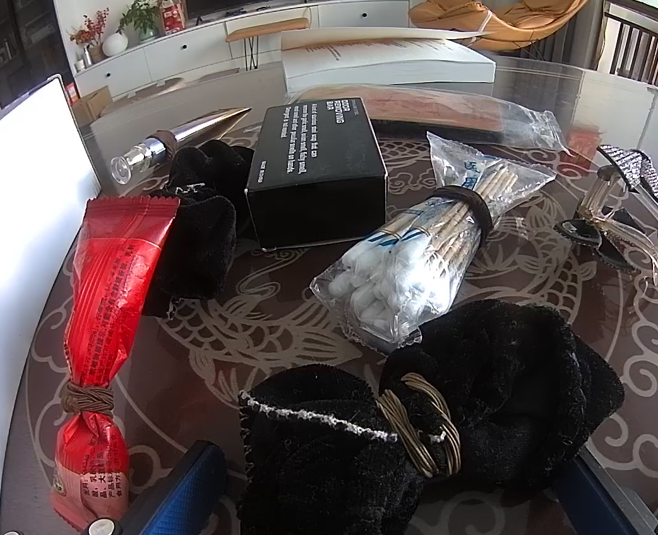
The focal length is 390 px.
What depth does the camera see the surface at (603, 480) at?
6.7 cm
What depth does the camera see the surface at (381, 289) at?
12.1 cm
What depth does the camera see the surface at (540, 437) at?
8.3 cm
